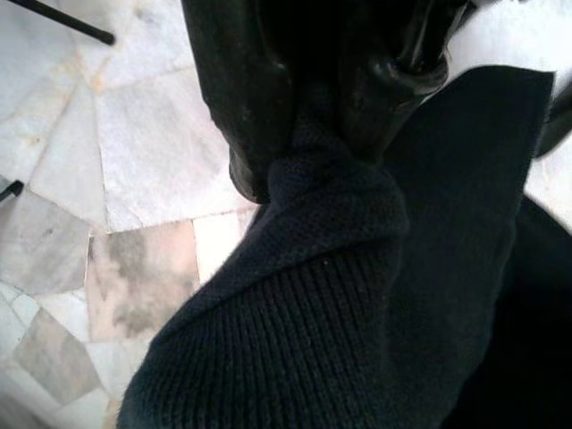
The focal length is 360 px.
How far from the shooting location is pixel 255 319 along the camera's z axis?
61 mm

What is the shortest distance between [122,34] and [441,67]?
2.768 feet

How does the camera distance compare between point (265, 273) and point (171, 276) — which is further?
point (171, 276)

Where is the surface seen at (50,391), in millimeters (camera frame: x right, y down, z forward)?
(-593, 459, 903)

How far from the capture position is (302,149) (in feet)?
0.205

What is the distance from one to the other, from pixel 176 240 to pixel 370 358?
2.318 feet

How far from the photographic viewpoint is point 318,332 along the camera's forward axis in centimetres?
5.8

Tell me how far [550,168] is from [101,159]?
3.054 feet

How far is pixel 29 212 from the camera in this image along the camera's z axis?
0.812 m

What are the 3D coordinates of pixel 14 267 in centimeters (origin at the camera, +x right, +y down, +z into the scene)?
(-63.5, 14.0, 84.0)

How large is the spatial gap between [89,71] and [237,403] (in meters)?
0.838

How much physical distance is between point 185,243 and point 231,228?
0.324 feet

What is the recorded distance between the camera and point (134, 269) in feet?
2.521

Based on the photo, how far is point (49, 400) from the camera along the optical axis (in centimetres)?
90.7

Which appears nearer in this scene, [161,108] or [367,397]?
[367,397]

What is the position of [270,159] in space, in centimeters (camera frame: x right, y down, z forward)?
(-0.3, -0.9, 6.8)

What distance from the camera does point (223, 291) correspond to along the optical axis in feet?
0.209

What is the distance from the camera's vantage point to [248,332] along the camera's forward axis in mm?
61

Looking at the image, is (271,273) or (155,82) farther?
(155,82)

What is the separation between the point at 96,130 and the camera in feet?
2.376

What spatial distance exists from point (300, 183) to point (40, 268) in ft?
3.202
